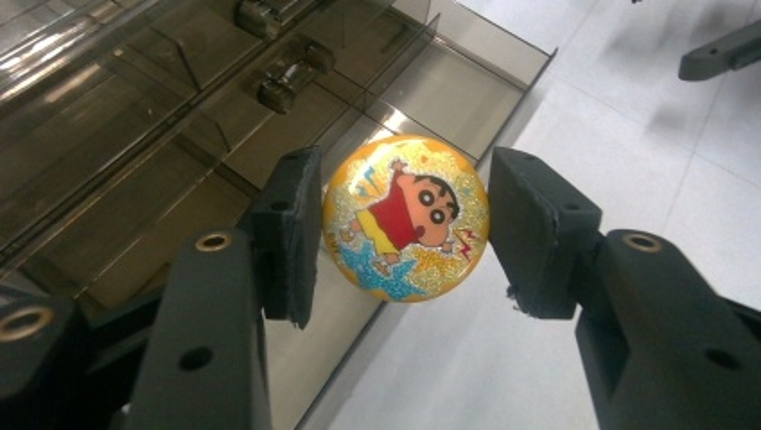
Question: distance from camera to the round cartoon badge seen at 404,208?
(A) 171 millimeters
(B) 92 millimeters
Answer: B

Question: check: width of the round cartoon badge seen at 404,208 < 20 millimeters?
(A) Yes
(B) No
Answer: B

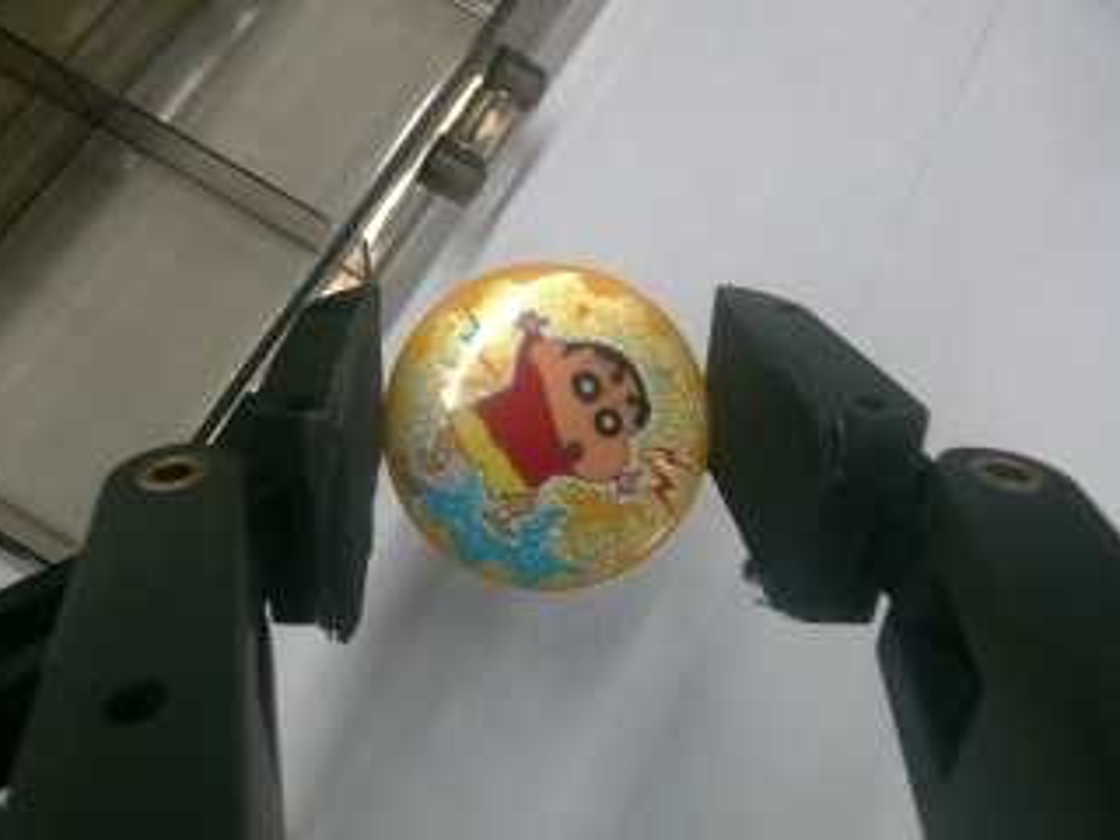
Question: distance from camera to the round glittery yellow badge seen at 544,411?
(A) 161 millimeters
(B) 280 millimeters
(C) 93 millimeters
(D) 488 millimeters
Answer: C

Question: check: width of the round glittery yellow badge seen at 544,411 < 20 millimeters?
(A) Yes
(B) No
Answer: B

